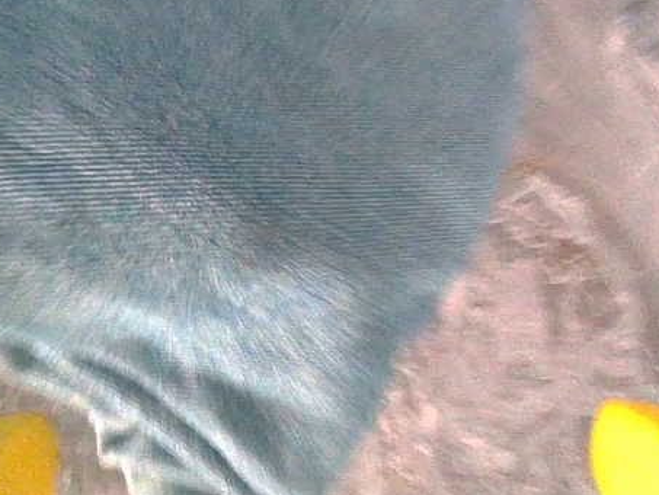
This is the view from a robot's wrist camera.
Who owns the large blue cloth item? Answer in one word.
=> Unknown
Tell me how far it is between pixel 630,181 and the trousers at pixel 172,136. (in centimeters) Round it.
=> About 24 cm.
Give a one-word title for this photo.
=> Denim
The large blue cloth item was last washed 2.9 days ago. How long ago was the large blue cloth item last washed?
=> It was last washed 2.9 days ago.
Am I right that the trousers at pixel 172,136 is closer to the camera than pixel 130,441, or not? Write 1 for yes and 0 for no.
=> 1
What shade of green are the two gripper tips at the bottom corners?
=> They're yellow, not green.
